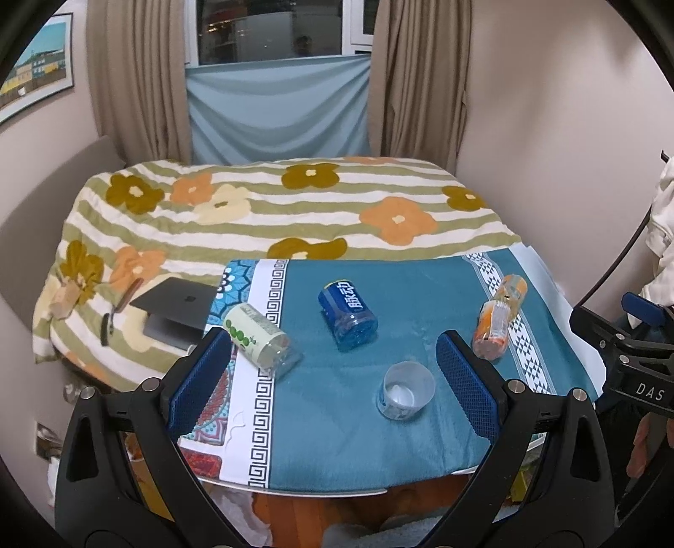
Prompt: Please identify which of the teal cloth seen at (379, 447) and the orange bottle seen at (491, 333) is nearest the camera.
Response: the teal cloth

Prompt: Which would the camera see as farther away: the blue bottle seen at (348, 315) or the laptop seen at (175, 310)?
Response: The more distant is the laptop.

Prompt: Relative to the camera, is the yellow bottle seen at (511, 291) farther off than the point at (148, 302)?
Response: No

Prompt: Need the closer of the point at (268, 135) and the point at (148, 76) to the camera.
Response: The point at (148, 76) is closer to the camera.

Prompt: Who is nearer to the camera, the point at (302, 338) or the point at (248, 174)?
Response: The point at (302, 338) is nearer.

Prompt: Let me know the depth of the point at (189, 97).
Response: 115.5 centimetres, roughly.

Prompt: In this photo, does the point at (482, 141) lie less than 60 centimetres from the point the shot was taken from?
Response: No

